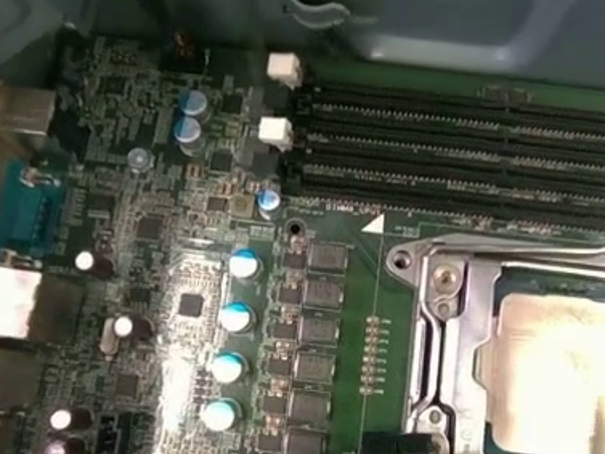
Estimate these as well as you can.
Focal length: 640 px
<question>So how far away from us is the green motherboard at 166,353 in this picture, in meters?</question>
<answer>Roughly 0.183m.</answer>
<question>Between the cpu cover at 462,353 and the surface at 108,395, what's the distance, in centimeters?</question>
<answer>9.8cm or so.</answer>
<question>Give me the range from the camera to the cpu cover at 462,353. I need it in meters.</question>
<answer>Around 0.172m.</answer>
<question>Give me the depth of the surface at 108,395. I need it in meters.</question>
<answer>Close to 0.181m.</answer>
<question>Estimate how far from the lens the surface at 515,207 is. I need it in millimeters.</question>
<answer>Estimated at 185mm.</answer>
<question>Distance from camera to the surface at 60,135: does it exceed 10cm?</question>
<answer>Yes</answer>
